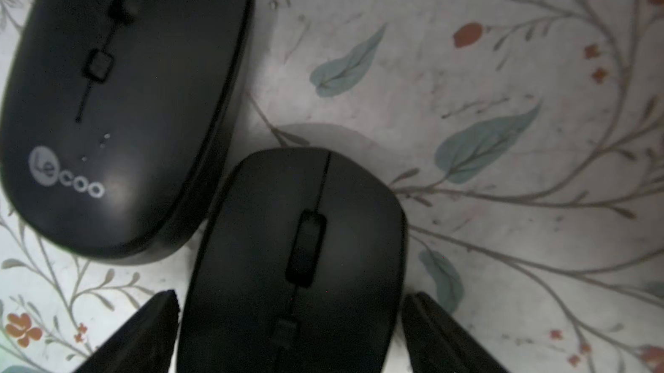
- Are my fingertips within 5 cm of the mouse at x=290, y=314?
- Yes
